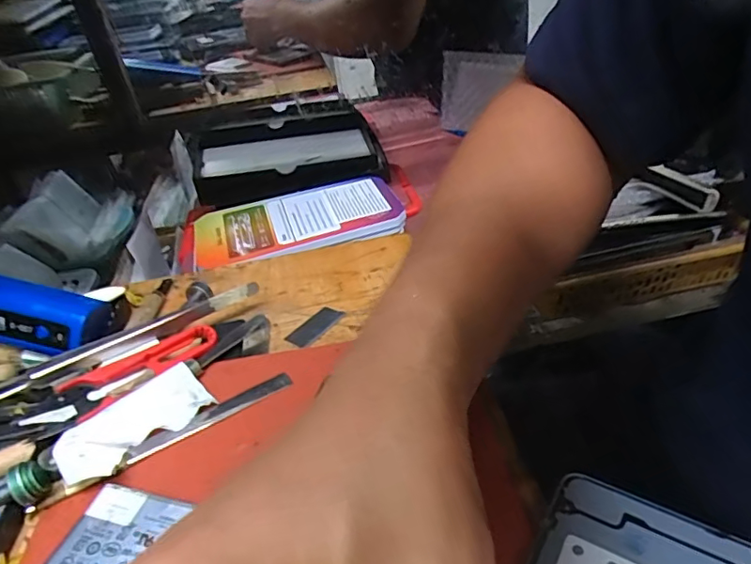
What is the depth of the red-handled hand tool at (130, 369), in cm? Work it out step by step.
Edge pixels: (26, 426), (210, 325)
True size across the view ≈ 11.1 cm
Size in pixels = √((210 - 26)² + (426 - 325)²) = 210 px
Focal length ≈ 540 px
Depth = focal length · true size / size in pixels = 540 · 11.1 / 210 = 28.5 cm
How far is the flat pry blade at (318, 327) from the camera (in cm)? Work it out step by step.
Edge pixels: (292, 345), (337, 310)
True size across the view ≈ 3.5 cm
Size in pixels = √((337 - 292)² + (345 - 310)²) = 57 px
Depth = focal length · true size / size in pixels = 540 · 3.5 / 57 = 33.2 cm
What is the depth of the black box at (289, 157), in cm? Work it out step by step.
Edge pixels: (194, 176), (380, 144)
True size across the view ≈ 20.3 cm
Size in pixels = √((380 - 194)² + (176 - 144)²) = 189 px
Depth = focal length · true size / size in pixels = 540 · 20.3 / 189 = 58.0 cm
